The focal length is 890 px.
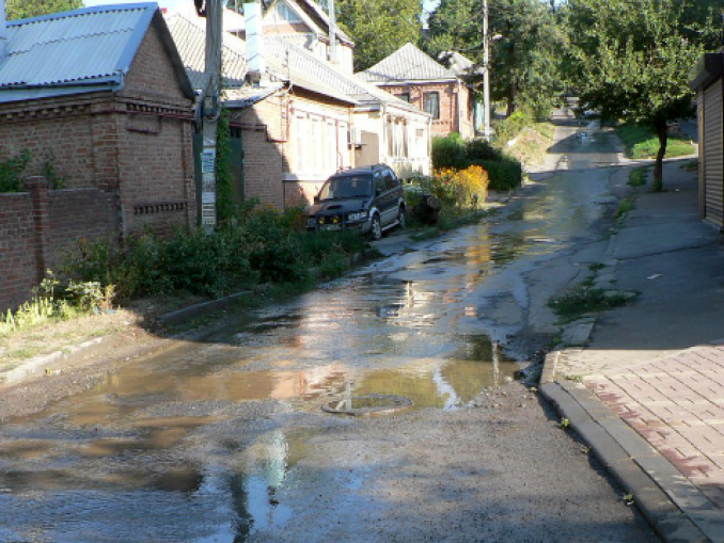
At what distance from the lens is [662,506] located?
15.6 feet

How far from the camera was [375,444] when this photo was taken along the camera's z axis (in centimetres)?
636

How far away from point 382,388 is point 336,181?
17.0 m

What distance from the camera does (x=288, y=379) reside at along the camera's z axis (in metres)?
8.64

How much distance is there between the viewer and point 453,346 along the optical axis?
1005 cm

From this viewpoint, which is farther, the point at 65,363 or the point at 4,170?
the point at 4,170

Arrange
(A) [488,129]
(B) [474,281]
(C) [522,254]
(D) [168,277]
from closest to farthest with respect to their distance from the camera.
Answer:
(D) [168,277] < (B) [474,281] < (C) [522,254] < (A) [488,129]

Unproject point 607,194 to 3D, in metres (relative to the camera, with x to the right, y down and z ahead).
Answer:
(10.23, -3.21, 37.09)

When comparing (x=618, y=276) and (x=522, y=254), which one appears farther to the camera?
(x=522, y=254)

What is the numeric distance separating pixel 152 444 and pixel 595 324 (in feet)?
18.4

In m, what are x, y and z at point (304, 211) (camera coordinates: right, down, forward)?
(-1.50, -1.58, 23.65)

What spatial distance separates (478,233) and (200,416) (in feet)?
62.9

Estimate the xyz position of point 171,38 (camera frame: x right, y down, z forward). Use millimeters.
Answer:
(-3575, -4369, 16932)

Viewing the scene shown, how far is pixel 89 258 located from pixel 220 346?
3.05m

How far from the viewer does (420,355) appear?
31.3 feet

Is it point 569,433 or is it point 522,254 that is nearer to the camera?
point 569,433

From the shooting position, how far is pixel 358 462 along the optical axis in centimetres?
597

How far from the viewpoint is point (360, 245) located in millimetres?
20156

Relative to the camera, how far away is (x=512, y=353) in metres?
9.58

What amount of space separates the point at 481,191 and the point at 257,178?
13098 mm

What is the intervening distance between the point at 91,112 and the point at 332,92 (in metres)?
15.7

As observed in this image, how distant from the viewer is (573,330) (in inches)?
395

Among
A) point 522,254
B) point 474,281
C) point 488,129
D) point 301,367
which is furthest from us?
point 488,129
